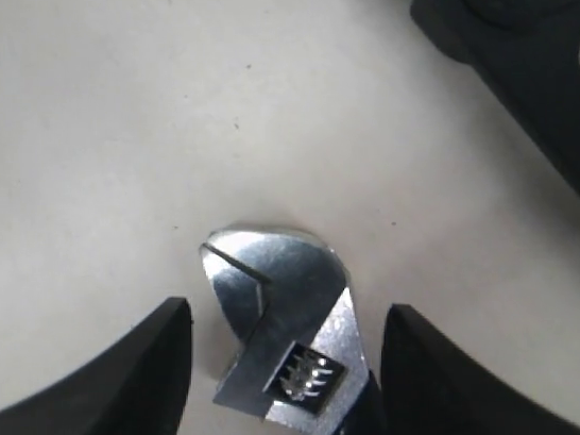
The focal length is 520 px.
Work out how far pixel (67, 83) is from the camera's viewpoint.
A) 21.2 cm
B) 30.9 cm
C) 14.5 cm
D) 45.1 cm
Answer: C)
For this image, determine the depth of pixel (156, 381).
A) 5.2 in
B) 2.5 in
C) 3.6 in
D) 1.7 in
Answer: C)
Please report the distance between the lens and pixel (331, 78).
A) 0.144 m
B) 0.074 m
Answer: A)
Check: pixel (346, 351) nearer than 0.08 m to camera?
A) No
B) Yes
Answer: A)
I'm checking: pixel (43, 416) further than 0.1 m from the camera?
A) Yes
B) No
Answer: B)
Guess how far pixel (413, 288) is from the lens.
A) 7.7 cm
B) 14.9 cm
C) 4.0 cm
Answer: B)
